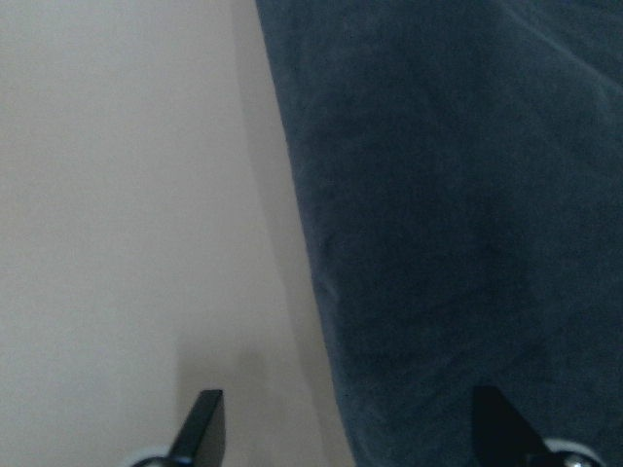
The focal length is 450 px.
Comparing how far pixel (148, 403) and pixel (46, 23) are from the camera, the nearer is pixel (148, 403).
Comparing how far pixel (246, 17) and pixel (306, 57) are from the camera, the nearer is pixel (306, 57).
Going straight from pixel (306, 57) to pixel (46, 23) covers 4.9 inches.
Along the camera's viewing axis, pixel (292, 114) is 7.6 inches out.
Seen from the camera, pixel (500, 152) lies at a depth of 8.1 inches.
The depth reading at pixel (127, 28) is 8.6 inches.
